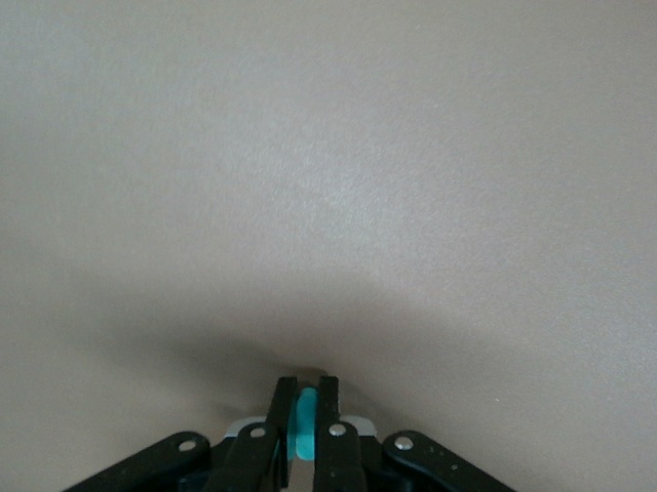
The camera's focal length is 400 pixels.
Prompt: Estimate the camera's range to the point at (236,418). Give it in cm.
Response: 15.7

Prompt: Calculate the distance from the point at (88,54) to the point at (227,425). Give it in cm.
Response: 16.0

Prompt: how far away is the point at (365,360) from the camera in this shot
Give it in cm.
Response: 15.8

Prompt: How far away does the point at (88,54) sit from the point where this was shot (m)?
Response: 0.161

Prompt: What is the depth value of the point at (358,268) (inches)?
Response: 6.3

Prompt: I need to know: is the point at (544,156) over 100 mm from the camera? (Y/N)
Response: Y

